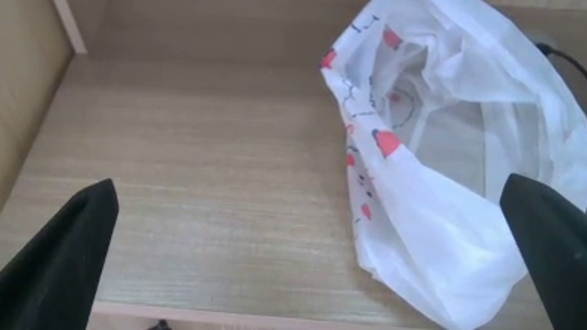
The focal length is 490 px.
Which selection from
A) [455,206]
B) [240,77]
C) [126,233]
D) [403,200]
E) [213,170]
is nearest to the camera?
[455,206]

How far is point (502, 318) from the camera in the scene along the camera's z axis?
442mm

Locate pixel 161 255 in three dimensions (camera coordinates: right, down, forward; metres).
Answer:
(-0.125, 0.087, 0.461)

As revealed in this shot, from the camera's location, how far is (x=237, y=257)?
0.46 meters

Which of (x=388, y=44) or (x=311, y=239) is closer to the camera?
(x=311, y=239)

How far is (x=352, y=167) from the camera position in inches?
20.37

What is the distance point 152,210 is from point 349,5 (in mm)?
413

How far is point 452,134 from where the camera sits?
1.886 feet

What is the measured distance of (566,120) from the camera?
0.52 m

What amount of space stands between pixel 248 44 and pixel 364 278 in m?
0.35

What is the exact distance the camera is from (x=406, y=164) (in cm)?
40.7

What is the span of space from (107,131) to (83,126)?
30 millimetres

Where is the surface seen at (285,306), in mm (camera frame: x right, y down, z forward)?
(-7, 127, 435)

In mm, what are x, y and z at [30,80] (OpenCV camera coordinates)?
(-297, -96, 557)

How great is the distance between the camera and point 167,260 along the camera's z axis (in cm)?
45.8

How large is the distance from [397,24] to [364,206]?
0.23 metres

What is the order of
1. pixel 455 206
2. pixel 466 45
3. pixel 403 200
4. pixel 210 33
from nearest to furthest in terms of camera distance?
1. pixel 455 206
2. pixel 403 200
3. pixel 466 45
4. pixel 210 33

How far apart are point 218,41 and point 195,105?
0.12 m

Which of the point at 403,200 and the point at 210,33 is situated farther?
the point at 210,33

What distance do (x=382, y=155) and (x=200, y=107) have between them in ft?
0.82

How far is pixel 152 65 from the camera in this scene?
628 mm

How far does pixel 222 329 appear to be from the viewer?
50.7cm

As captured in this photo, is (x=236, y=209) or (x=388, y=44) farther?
(x=388, y=44)
